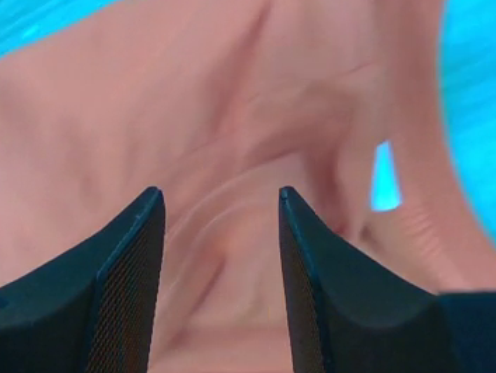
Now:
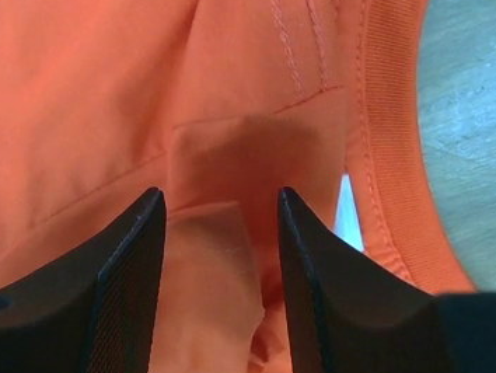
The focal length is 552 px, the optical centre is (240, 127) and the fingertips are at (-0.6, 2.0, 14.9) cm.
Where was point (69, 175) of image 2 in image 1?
[159, 147]
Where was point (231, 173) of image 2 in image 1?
[293, 137]
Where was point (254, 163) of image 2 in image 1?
[311, 128]
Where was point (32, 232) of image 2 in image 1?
[125, 194]
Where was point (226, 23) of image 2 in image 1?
[293, 15]
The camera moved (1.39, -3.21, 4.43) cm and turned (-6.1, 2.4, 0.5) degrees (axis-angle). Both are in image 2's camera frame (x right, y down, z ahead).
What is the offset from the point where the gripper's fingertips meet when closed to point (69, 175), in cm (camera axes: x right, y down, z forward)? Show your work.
Match in image 1: (159, 147)
Lens distortion: small
With the camera's turn undone = (159, 147) rotated by (6.1, -2.4, -0.5) degrees = (135, 89)
Disparity in y = 89 - 175 = -86 px
Pixels from centre = 89 - 127 = -38 px
Depth = (focal length × move down - pixels from centre × move ahead) / disparity = (552 × (-3.21) - (-38) × 4.43) / (-86) = (-1771.92 - (-168.34)) / (-86) = -1603.58 / (-86) = 18.6 cm
Right of the camera = (x - centre x) × depth / focal length = (69 - 240) × 18.6 / 552 = -5.8 cm
Down from the camera = (y - centre y) × depth / focal length = (175 - 127) × 18.6 / 552 = 1.6 cm
From the fingertips = (right, down, depth) - fingertips = (-5.8, 1.6, 18.6) - (-0.6, 2.0, 14.9) = (-5.2, -0.4, 3.7) cm
Between the fingers? no
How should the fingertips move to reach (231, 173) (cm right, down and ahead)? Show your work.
Match in image 1: (293, 137)
Lens distortion: small
With the camera's turn undone = (293, 137) rotated by (6.1, -2.4, -0.5) degrees = (270, 78)
Disparity in y = 78 - 173 = -95 px
Pixels from centre = 78 - 127 = -49 px
Depth = (focal length × move down - pixels from centre × move ahead) / disparity = (552 × (-3.21) - (-49) × 4.43) / (-95) = (-1771.92 - (-217.07)) / (-95) = -1554.85 / (-95) = 16.4 cm
Right of the camera = (x - centre x) × depth / focal length = (231 - 240) × 16.4 / 552 = -0.3 cm
Down from the camera = (y - centre y) × depth / focal length = (173 - 127) × 16.4 / 552 = 1.4 cm
From the fingertips = (right, down, depth) - fingertips = (-0.3, 1.4, 16.4) - (-0.6, 2.0, 14.9) = (0.3, -0.6, 1.5) cm
Between the fingers? maybe
